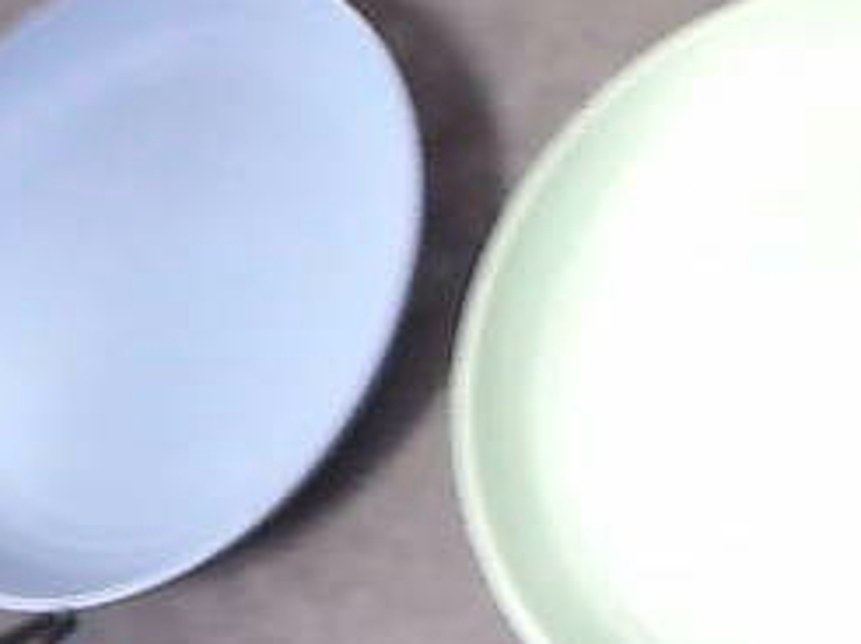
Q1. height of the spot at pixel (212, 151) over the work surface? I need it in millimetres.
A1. 0 millimeters

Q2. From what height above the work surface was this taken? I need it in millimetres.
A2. 361 millimeters

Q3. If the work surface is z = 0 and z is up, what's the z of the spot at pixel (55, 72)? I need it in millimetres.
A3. 16 millimeters

